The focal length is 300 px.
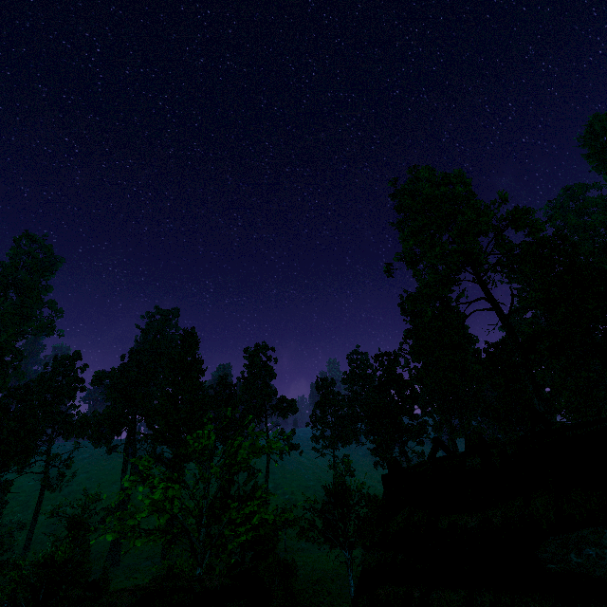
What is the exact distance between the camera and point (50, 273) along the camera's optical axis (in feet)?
215

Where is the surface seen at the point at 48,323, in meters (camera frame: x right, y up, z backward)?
(-49.50, -3.96, -59.00)

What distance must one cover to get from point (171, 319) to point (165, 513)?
182 ft

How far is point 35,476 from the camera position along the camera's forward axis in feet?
240

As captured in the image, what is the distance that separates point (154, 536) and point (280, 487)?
58.5m

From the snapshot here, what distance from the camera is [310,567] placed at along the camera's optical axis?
3152cm

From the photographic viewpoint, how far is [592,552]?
10.5 ft

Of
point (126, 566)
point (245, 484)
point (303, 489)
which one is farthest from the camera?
point (303, 489)

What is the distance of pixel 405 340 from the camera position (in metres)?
50.2

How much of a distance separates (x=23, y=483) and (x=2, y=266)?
49.1m

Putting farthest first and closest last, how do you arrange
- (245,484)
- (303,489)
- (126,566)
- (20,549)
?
(303,489) → (20,549) → (126,566) → (245,484)

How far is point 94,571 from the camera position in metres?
38.2

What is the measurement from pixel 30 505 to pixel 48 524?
9.13 metres

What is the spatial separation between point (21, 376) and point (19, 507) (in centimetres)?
2644

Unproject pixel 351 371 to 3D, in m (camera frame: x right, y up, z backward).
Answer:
(9.24, -13.08, -58.53)

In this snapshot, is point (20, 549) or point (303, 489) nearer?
point (20, 549)

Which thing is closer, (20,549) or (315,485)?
(20,549)

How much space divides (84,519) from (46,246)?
58972 mm

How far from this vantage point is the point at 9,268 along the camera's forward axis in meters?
57.6

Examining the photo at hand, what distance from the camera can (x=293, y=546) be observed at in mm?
41000

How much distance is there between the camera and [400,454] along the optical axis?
121 ft

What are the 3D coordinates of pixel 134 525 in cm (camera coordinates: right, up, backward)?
(-786, -1032, -1409)
